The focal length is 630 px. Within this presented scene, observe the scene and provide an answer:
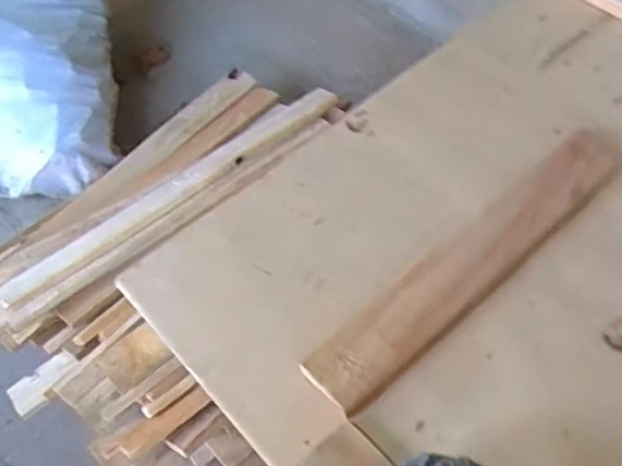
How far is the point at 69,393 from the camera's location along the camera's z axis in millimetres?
862

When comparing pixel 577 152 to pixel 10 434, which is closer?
pixel 577 152

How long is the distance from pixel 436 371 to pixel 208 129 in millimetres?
972

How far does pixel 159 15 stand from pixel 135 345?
1104mm

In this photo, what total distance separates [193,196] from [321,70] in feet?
2.125

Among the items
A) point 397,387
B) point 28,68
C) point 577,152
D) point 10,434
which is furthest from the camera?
point 28,68

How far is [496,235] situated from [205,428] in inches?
17.48

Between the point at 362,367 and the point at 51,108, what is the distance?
100.7 centimetres

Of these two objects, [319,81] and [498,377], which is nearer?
[498,377]

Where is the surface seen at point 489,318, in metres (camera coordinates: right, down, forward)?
(0.140, 0.067, 0.497)

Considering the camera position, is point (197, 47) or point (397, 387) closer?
point (397, 387)

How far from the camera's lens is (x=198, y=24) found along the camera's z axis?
5.643ft

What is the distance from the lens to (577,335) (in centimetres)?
49.3

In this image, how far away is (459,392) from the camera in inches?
18.53

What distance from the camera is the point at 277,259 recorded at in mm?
528

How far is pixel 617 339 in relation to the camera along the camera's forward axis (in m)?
0.493

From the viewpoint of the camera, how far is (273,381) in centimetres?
47.9

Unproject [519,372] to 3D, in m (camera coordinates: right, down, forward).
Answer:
(0.156, 0.105, 0.478)

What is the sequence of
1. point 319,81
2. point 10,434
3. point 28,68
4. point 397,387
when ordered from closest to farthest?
point 397,387, point 10,434, point 28,68, point 319,81

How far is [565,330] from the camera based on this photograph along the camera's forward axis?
1.622 ft

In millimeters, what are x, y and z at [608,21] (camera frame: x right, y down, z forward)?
(326, -232, 698)

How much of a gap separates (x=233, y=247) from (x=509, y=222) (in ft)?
0.758

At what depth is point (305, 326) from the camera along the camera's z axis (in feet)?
1.645
